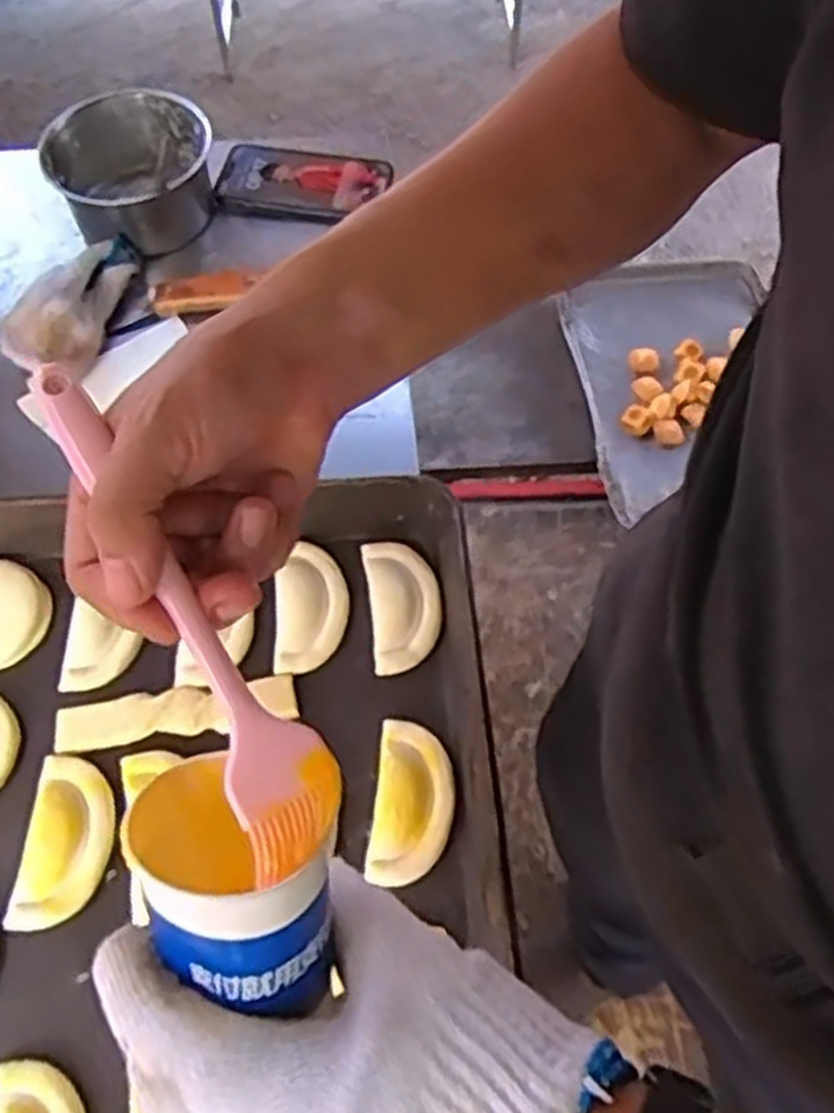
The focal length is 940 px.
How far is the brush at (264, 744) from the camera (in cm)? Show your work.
Opposite edges: (51, 365), (292, 878)
True span parallel to the image plane ≈ 19.3 cm
Span in pixels = √((292 − 51)² + (878 − 365)²) = 567 px
Depth = focal length × true span ÷ span in pixels = 940 × 19.3 ÷ 567 = 32.0 cm
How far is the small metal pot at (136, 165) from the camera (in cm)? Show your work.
Opposite edges: (37, 148), (211, 148)
True span parallel to the image plane ≈ 14.3 cm
Span in pixels = 211 − 37 = 174 px
Depth = focal length × true span ÷ span in pixels = 940 × 14.3 ÷ 174 = 77.3 cm
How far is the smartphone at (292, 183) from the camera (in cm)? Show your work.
Opposite edges: (217, 176), (382, 193)
True span parallel to the image plane ≈ 14.5 cm
Span in pixels = √((382 − 217)² + (193 − 176)²) = 166 px
Depth = focal length × true span ÷ span in pixels = 940 × 14.5 ÷ 166 = 82.1 cm
